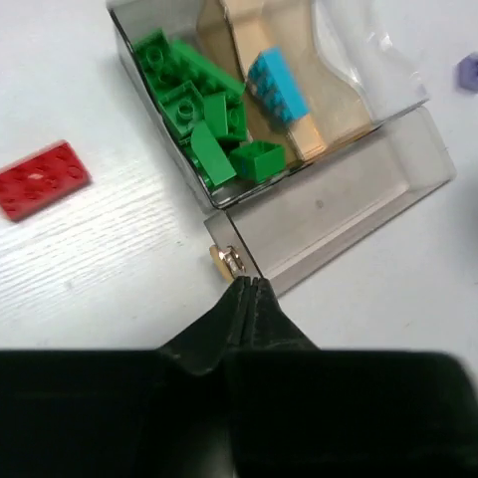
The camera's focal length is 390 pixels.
Looking at this photo, what's the depth of the green brick at pixel column 259, row 159? (Unit: mm) Reply in plain English.
Answer:
I'd say 301 millimetres.
Ignoring left-right and up-down, how far ahead of the fingers along the gripper's axis is the small red square brick at pixel column 42, row 178? (Unit: mm) Reply in plain English.
Answer:
The small red square brick at pixel column 42, row 178 is 130 millimetres ahead.
Looking at the image, does the small red square brick at pixel column 42, row 178 sit to the right of the end effector?
Answer:
No.
Is the pointing axis of your fingers within 40 millimetres of the green brick at pixel column 259, row 159?
Answer:
No.
